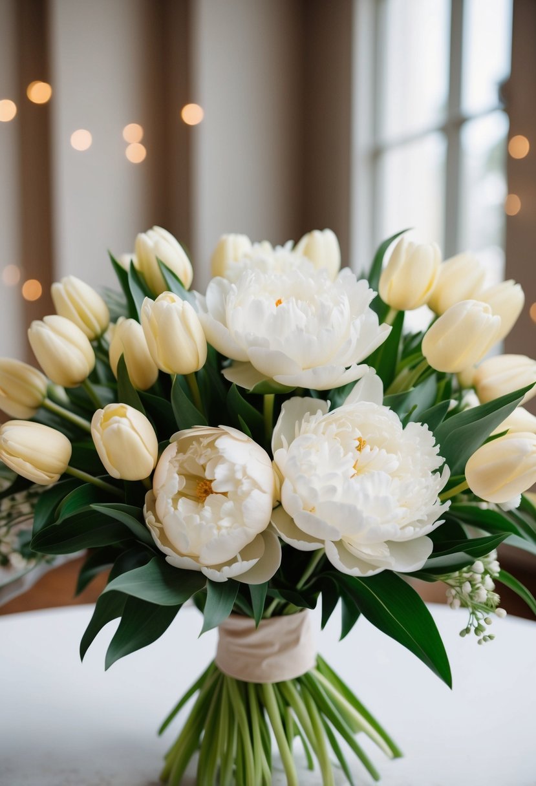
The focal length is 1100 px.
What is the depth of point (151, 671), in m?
1.10
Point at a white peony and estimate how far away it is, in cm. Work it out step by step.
Position in the image: (357, 482)
Edges: (300, 399), (415, 568)
Apparent size = sqrt((415 - 300)^2 + (568 - 399)^2) = 204 px
True size: about 13.3 cm
Depth = focal length * true size / apparent size = 1100 * 13.3 / 204 = 71.7 cm
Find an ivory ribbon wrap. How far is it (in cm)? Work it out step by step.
Position in the image: (266, 647)
Edges: (216, 652), (314, 644)
Apparent size = sqrt((314 - 216)^2 + (652 - 644)^2) = 98 px
True size: about 7.9 cm
Depth = focal length * true size / apparent size = 1100 * 7.9 / 98 = 88.7 cm
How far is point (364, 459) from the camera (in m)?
0.72
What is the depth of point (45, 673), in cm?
108.8
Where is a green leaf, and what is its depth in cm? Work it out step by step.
Position in the image: (399, 616)
Edges: (330, 574), (451, 676)
Apparent size = sqrt((451 - 330)^2 + (676 - 574)^2) = 158 px
True size: about 10.8 cm
Depth = focal length * true size / apparent size = 1100 * 10.8 / 158 = 75.2 cm
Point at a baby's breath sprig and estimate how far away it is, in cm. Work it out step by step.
Position in the image: (476, 595)
Edges: (474, 562), (480, 644)
Apparent size = sqrt((480 - 474)^2 + (644 - 562)^2) = 82 px
True size: about 5.7 cm
Depth = focal length * true size / apparent size = 1100 * 5.7 / 82 = 76.5 cm
